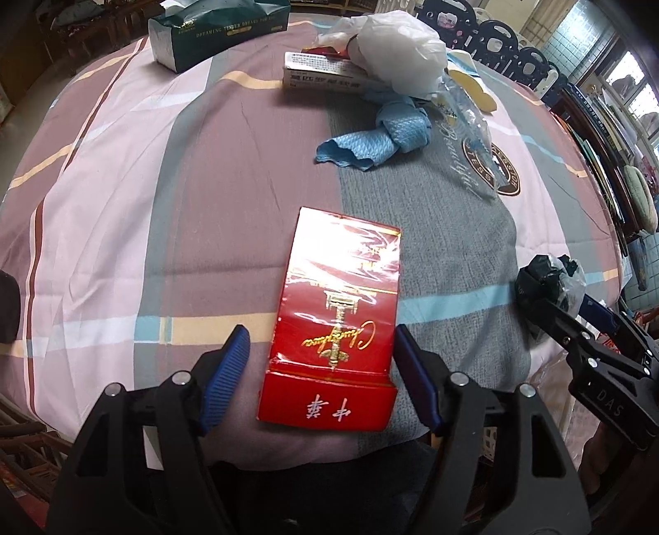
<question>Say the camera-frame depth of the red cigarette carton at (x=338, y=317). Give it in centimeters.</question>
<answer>11.0</answer>
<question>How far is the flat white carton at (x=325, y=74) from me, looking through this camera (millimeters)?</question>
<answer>155</answer>
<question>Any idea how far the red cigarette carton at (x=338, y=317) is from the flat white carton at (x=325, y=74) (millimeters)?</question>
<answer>176</answer>
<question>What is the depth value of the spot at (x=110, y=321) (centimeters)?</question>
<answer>10.5</answer>
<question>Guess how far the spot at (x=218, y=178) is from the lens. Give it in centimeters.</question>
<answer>14.5</answer>
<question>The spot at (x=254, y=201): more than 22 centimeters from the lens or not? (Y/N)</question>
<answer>N</answer>
